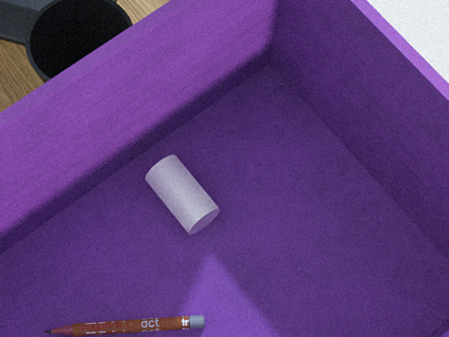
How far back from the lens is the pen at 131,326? 21.6 inches
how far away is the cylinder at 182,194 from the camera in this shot 22.2 inches
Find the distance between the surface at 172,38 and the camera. 19.1 inches
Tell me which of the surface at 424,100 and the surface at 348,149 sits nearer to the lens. The surface at 424,100
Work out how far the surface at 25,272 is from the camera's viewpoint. 22.5 inches
